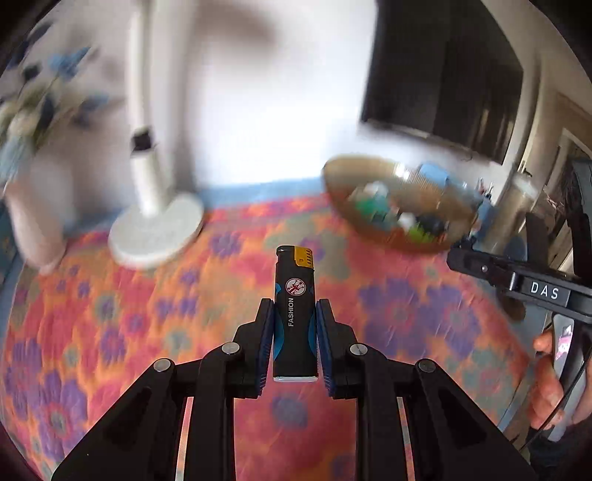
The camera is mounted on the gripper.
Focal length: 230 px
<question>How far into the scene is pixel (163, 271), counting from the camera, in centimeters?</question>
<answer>It's roughly 24.9 cm from the lens.</answer>
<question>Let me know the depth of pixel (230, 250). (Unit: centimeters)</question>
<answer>Roughly 29.0 cm.</answer>
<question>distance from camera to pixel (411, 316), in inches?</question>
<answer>9.4 in from the camera.</answer>
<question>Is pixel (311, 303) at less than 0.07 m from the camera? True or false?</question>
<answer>False.</answer>
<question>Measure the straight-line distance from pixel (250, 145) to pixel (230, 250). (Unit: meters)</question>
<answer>I'd say 0.223 m.</answer>
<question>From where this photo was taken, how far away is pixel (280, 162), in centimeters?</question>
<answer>Around 44.6 cm.</answer>
